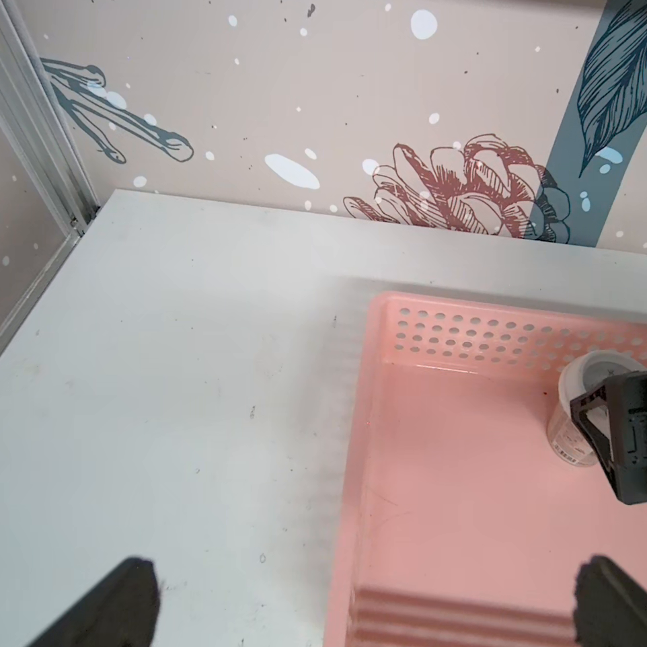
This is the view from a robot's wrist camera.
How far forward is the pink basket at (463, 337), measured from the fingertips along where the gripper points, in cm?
Ignoring sideways offset, the pink basket at (463, 337) is ahead of the fingertips along the tool axis by 27.9cm.
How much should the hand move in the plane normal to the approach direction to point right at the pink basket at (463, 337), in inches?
The in-plane displacement from the gripper axis to the pink basket at (463, 337) amounts to 3.2in right and 4.1in down.
